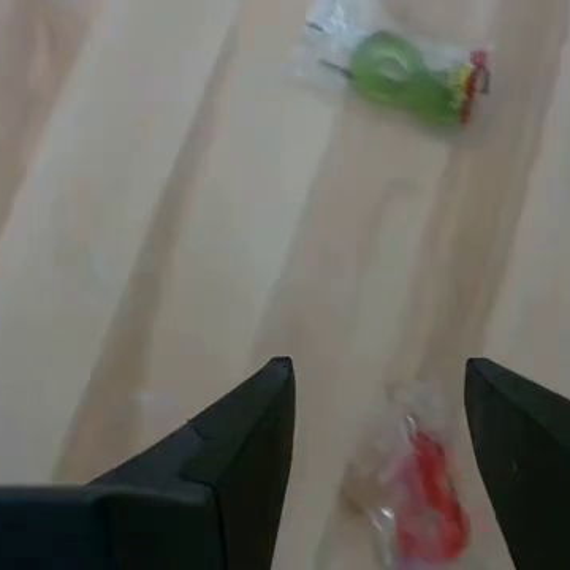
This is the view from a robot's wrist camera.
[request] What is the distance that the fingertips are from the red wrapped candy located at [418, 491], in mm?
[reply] roughly 85 mm
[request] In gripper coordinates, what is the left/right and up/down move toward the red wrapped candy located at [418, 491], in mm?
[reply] right by 18 mm, down by 70 mm
